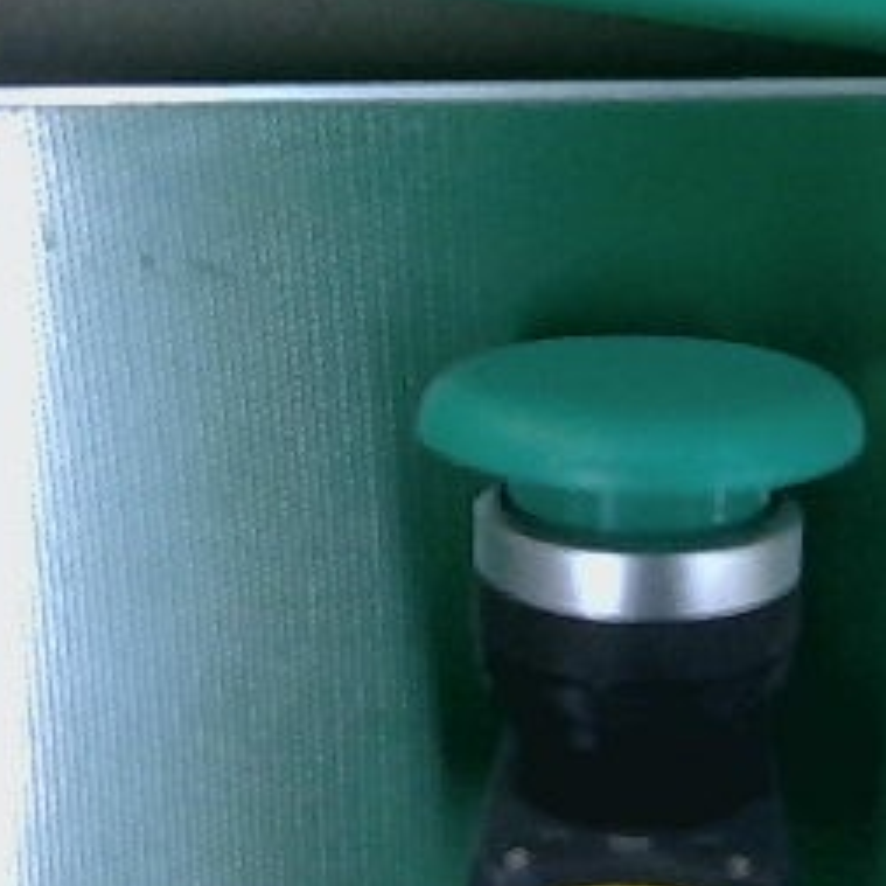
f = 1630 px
(1) How far away from the viewer does the green button at (614, 439) sit, in centimetres?
Solution: 14.4
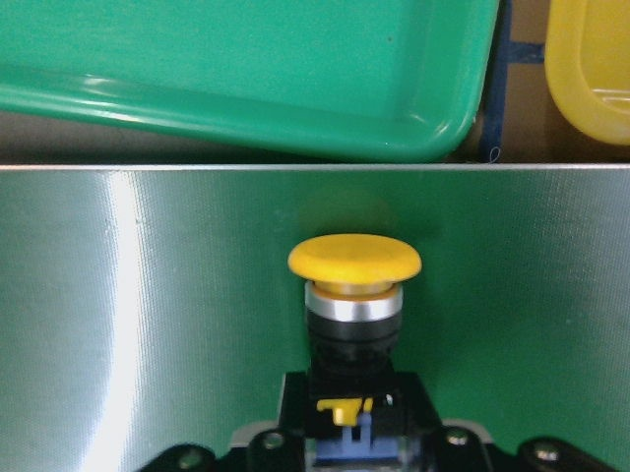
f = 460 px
(2) How far away from the viewer does the yellow button at (346, 265) sit, in centimetres?
Solution: 13.4
